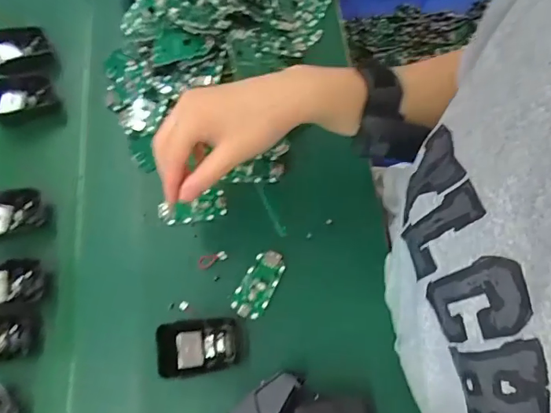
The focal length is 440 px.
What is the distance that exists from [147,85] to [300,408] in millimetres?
339

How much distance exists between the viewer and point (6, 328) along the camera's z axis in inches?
15.37

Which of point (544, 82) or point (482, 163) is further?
point (482, 163)

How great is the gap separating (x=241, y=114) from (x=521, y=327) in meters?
0.225

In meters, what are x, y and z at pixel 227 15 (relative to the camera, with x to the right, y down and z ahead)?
(-0.053, -0.209, 0.483)

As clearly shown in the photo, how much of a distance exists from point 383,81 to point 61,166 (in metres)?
0.749

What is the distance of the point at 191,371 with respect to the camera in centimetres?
36.5

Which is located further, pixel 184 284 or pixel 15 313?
pixel 184 284

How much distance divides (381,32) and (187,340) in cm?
80.9

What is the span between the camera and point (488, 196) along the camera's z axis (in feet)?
0.749

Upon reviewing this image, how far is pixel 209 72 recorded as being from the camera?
1.457 feet

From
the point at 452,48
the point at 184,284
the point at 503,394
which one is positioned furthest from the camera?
the point at 452,48

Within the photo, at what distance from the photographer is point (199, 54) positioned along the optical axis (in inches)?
17.22

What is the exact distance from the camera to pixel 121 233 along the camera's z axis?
1.563 ft

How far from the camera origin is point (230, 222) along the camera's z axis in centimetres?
43.8

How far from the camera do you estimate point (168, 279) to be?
496 mm

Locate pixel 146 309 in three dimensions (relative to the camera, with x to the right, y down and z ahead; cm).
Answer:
(-14.4, 11.5, 49.1)

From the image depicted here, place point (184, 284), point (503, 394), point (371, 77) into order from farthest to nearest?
point (184, 284) > point (371, 77) > point (503, 394)

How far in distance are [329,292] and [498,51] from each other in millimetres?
266

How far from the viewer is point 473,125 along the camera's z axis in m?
0.238

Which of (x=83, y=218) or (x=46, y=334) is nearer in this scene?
(x=46, y=334)

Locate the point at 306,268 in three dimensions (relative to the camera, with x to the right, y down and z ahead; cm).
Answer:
(3.1, 6.1, 43.3)

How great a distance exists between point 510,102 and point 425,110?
0.234 meters
